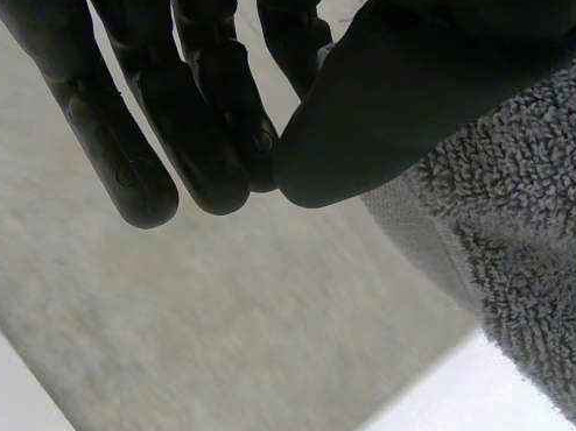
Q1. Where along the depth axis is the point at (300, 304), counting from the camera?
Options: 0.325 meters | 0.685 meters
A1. 0.685 meters

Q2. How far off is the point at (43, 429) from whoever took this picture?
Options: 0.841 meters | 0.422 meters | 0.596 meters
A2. 0.596 meters

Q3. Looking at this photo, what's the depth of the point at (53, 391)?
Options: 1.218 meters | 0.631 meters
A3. 0.631 meters

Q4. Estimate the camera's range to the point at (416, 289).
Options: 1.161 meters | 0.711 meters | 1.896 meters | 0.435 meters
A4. 0.711 meters

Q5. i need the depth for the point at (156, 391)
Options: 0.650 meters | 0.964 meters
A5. 0.650 meters

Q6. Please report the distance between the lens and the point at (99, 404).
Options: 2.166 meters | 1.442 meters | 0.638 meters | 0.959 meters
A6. 0.638 meters

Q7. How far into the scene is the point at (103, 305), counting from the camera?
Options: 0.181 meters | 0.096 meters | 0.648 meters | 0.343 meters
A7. 0.648 meters

